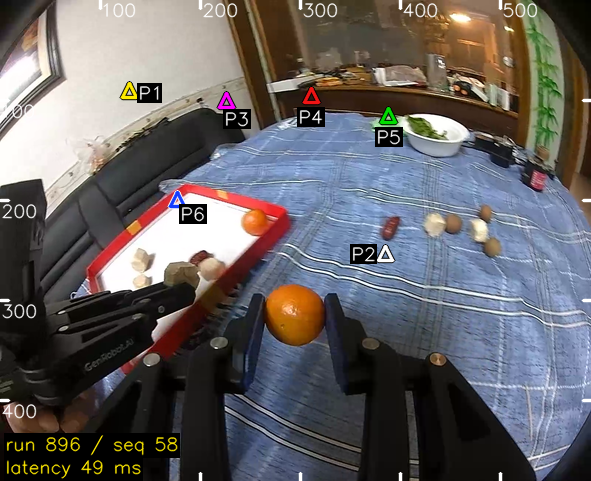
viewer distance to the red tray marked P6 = 39.1 centimeters
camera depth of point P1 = 83.7 centimeters
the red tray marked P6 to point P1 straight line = 118.3 centimeters
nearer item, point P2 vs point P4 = point P2
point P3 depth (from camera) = 130.2 centimeters
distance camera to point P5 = 70.1 centimeters
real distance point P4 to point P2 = 97.1 centimeters
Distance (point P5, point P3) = 113.7 centimeters
